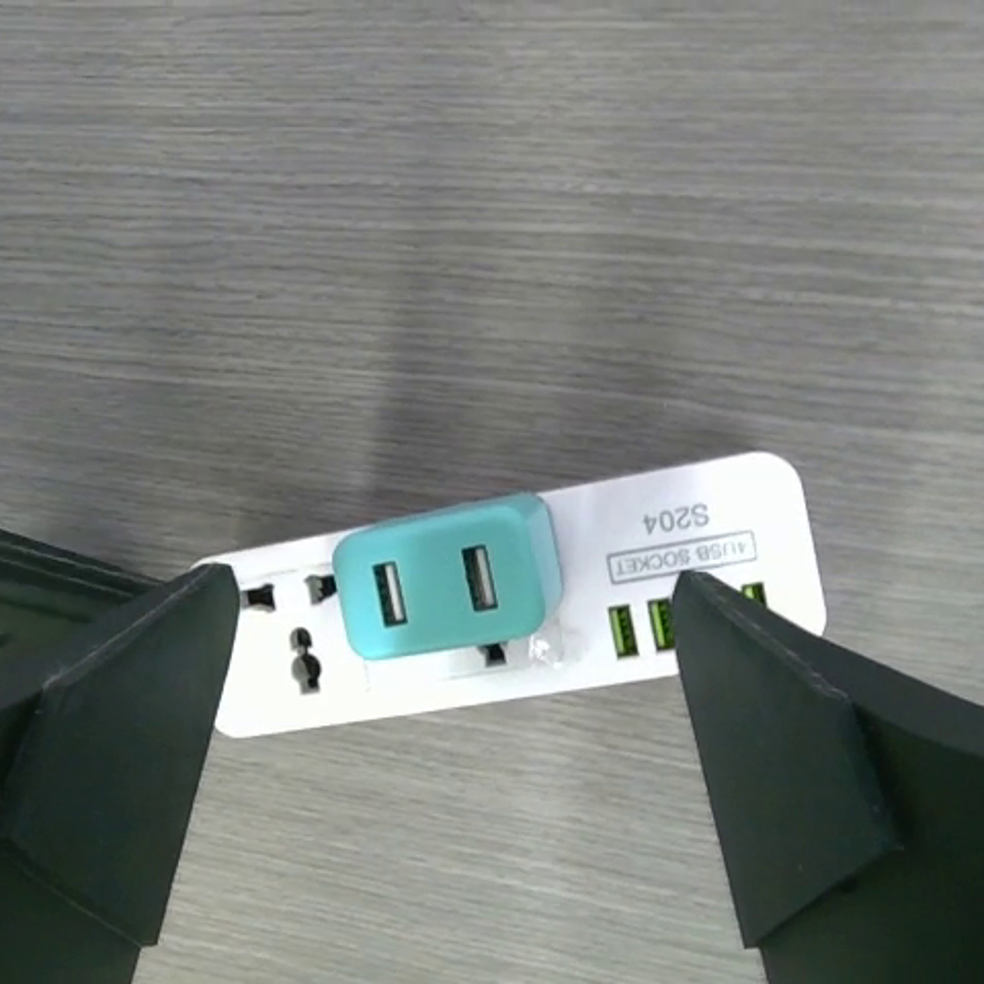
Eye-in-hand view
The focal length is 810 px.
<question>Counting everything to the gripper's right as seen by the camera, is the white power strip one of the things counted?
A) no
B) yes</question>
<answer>B</answer>
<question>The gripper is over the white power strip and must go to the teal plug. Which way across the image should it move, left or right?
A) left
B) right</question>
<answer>A</answer>
